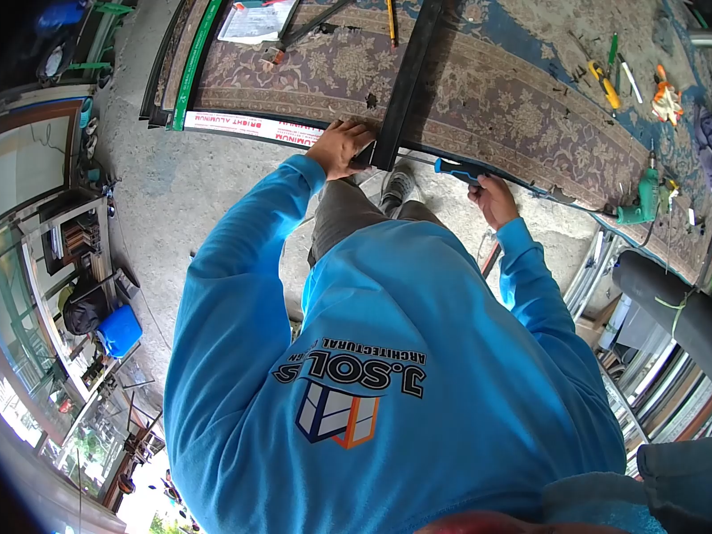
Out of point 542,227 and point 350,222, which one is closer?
point 350,222

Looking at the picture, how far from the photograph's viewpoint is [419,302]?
26.7 cm

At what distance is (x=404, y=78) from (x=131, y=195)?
1844mm

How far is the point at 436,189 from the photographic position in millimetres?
1206

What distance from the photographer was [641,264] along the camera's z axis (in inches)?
36.39

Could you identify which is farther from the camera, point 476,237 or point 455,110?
point 476,237

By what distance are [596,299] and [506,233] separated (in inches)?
68.50

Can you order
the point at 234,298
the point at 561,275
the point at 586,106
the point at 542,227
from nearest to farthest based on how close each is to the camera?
1. the point at 234,298
2. the point at 586,106
3. the point at 542,227
4. the point at 561,275

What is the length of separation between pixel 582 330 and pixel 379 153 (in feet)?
6.582

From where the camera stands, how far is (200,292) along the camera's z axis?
233mm

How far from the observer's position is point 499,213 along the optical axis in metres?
0.431

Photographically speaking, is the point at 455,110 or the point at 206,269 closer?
the point at 206,269

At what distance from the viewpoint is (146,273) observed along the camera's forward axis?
1544 mm

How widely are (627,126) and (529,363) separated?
0.670 m

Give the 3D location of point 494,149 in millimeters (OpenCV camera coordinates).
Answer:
(256, -221, 434)

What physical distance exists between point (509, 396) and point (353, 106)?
494 mm

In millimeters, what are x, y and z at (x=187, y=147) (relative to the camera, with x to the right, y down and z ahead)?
(-955, -651, 1210)

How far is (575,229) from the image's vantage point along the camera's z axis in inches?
45.72

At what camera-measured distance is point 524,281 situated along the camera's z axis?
1.292 feet

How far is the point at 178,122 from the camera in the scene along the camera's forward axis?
44.7 centimetres

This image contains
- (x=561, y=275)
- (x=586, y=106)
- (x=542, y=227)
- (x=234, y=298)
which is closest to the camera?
(x=234, y=298)

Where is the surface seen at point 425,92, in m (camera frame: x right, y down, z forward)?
(0.120, -0.320, 0.417)

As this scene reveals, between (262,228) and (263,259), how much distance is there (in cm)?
3.9
